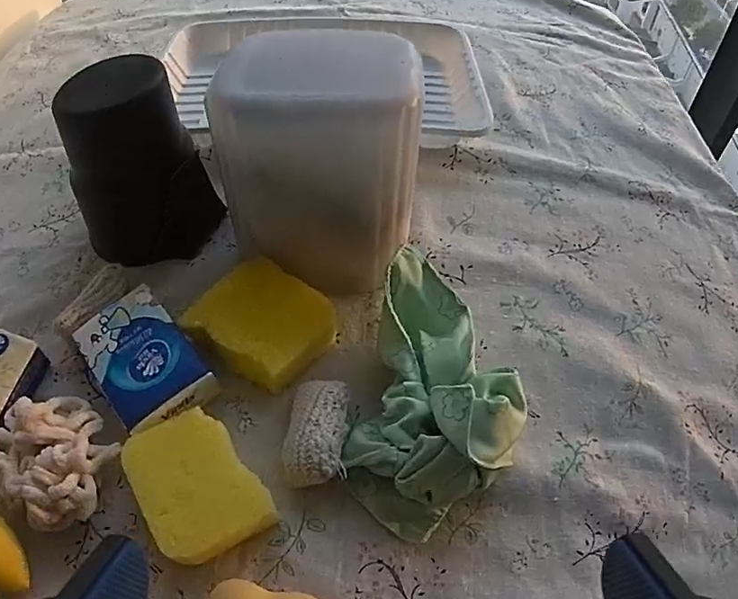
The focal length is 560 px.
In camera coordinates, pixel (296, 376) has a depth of 29.4 cm.
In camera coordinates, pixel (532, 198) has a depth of 39.0 cm.
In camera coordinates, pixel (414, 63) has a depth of 26.8 cm.
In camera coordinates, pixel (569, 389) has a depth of 29.7 cm.
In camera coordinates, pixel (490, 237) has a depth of 36.3 cm.
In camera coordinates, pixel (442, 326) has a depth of 29.0 cm.
